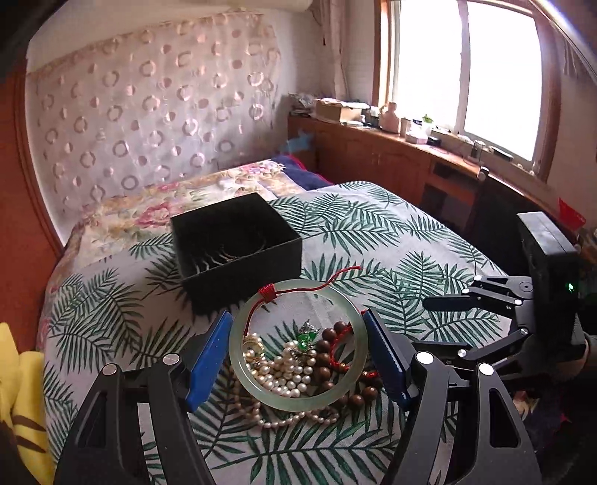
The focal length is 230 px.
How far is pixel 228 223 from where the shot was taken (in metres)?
0.311

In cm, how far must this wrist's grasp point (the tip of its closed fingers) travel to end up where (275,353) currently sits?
9.0

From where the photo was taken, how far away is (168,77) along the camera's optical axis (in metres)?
1.213

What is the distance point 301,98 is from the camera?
1830 mm

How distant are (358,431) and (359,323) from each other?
0.111m

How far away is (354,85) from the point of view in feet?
5.508

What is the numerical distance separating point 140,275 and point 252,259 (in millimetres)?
183

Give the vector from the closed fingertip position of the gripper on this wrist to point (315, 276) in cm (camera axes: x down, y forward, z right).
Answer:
(-0.8, 14.5, 2.1)

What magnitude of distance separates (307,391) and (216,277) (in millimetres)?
131

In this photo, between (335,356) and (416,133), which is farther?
(416,133)

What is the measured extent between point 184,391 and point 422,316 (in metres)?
0.244

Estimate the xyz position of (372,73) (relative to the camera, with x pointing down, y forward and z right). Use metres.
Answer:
(-1.574, 1.466, 0.646)

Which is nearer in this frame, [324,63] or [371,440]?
[371,440]

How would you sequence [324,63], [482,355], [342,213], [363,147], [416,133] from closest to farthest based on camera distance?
[482,355]
[342,213]
[416,133]
[363,147]
[324,63]

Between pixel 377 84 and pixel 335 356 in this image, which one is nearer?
pixel 335 356

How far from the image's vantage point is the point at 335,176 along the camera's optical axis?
1.821 m

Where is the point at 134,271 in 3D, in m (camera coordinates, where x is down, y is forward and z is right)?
(0.025, 0.271, -0.238)

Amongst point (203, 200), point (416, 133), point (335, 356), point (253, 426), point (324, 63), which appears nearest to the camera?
point (253, 426)

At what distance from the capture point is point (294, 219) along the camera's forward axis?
0.370 meters

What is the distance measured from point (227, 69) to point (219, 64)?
0.292ft

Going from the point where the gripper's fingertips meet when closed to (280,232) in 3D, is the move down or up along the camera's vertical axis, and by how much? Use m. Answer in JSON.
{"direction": "up", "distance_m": 0.060}

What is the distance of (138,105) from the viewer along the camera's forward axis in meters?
1.210

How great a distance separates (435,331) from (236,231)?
0.290 meters

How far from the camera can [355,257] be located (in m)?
0.300

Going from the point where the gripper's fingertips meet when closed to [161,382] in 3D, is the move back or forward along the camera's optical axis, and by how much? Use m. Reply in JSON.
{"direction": "back", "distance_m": 0.073}

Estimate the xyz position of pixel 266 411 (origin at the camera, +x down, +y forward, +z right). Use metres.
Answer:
(0.129, 0.155, -0.026)

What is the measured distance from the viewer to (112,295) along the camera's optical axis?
0.234 metres
